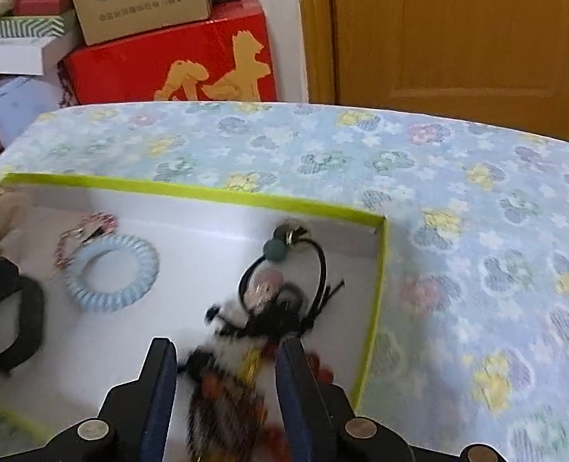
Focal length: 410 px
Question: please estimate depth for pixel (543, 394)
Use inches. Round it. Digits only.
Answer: 6

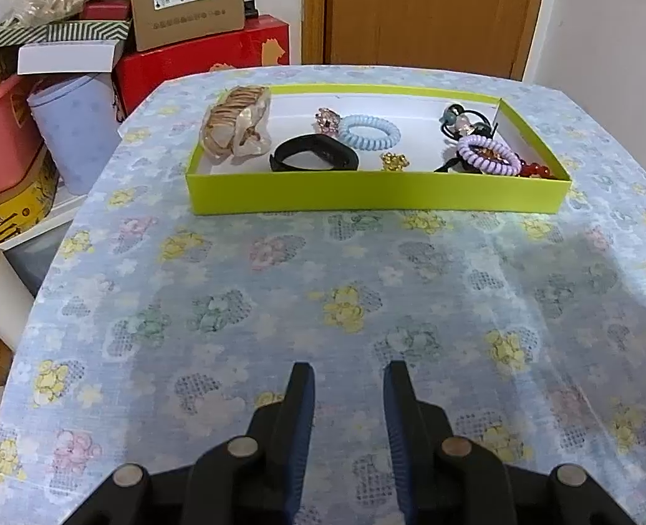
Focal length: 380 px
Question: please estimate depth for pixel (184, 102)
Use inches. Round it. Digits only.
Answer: 15

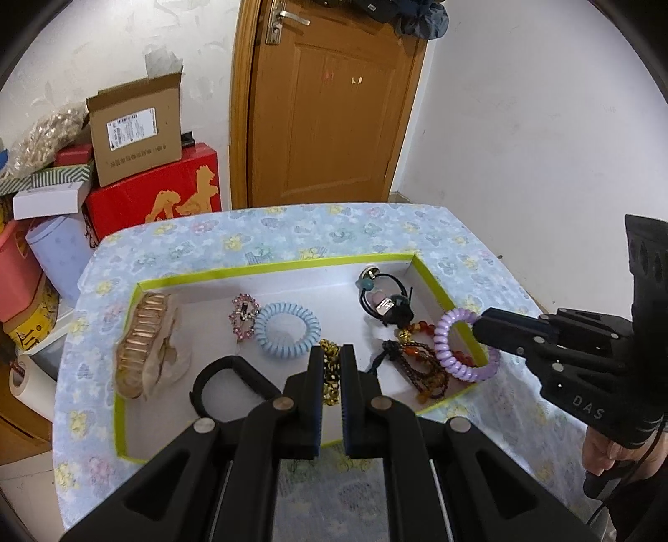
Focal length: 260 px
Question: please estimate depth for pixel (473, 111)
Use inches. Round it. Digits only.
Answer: 34

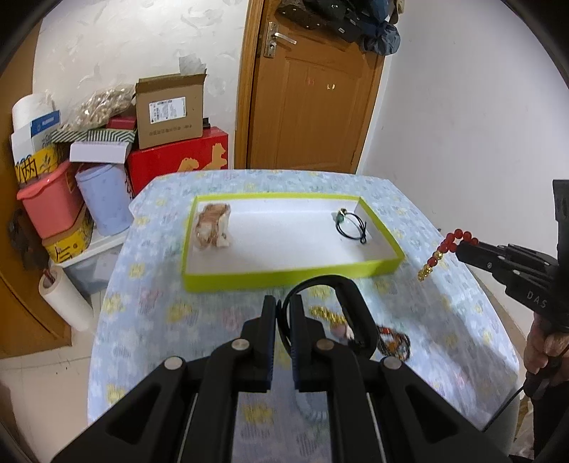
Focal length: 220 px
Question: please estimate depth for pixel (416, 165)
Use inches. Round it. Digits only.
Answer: 43

